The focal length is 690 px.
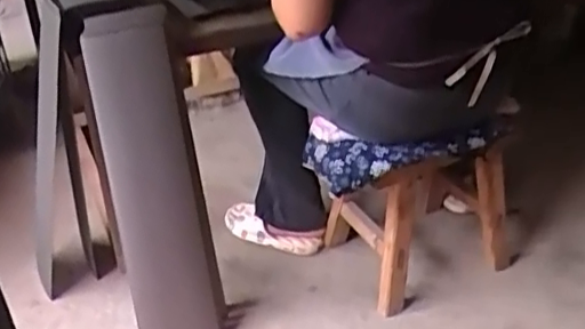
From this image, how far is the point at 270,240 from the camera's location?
1.543 meters

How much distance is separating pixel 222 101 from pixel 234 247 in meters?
0.580

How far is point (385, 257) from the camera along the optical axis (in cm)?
135.6

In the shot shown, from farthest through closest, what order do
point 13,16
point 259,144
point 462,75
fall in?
point 13,16, point 259,144, point 462,75

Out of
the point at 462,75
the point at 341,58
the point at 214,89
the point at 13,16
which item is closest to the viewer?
the point at 462,75

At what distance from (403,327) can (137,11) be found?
2.555 feet

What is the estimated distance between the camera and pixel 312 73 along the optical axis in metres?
1.264

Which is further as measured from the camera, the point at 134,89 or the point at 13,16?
the point at 13,16

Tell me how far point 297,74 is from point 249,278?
1.544ft

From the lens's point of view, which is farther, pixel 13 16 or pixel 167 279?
pixel 13 16

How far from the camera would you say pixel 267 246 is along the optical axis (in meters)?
1.551

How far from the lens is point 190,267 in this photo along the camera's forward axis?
1370mm

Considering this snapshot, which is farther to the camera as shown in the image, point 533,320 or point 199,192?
point 199,192

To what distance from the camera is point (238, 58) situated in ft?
5.385

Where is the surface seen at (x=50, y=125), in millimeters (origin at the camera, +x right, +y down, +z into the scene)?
(-484, -79, 1380)

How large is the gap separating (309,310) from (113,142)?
514 millimetres

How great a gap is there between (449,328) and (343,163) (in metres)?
0.369

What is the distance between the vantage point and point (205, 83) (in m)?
2.138

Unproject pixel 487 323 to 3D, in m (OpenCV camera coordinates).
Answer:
(0.355, 0.291, 1.272)

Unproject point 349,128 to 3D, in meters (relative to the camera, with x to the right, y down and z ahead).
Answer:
(0.102, -0.065, 1.261)

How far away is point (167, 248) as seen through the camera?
1.365 meters

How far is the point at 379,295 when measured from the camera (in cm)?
139.7

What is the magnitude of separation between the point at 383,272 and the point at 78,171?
673 mm
